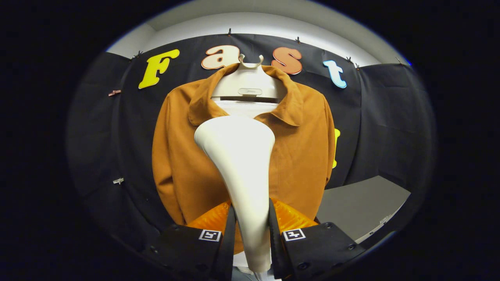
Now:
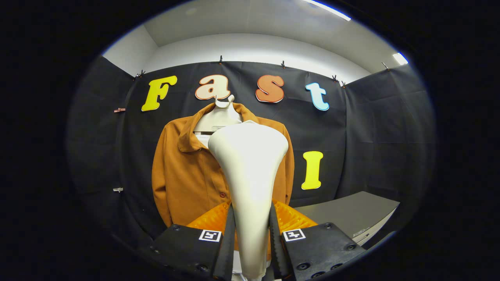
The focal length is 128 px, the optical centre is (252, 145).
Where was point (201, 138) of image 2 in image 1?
[222, 105]
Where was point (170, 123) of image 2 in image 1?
[176, 89]
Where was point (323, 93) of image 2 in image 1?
[340, 71]
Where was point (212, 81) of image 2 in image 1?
[221, 51]
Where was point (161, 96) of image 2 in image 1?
[161, 71]
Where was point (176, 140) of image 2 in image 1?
[185, 110]
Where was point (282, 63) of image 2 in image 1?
[297, 39]
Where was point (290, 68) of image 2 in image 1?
[305, 44]
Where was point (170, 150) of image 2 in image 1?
[176, 125]
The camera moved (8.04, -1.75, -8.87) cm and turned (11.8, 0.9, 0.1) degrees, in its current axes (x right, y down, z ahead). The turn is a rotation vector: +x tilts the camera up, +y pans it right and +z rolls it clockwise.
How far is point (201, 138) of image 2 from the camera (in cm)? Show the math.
In image 1: (222, 105)
Lens distortion: too large to triangulate
Depth by eye ≈ 32.4 cm
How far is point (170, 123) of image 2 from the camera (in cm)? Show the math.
In image 1: (176, 89)
Lens distortion: too large to triangulate
Depth by eye ≈ 34.0 cm
